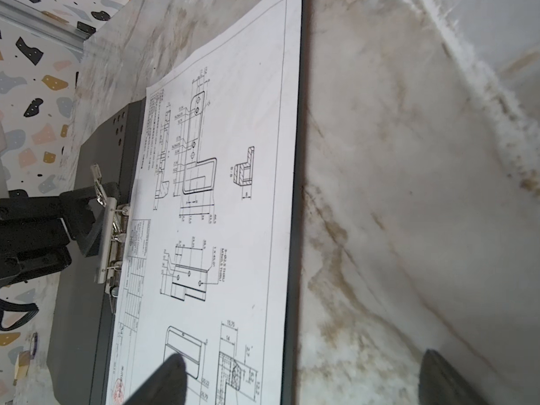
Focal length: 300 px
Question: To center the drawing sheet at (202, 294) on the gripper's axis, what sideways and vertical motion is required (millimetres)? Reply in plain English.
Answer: To line the gripper up with the drawing sheet at (202, 294) in its own frame, it should move 61 mm left and 46 mm down.

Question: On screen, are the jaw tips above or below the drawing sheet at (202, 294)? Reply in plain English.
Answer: The jaw tips appear below the drawing sheet at (202, 294) in the camera image.

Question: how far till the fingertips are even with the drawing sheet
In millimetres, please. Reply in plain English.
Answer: The axial distance from the jaws to the drawing sheet is 78 mm.

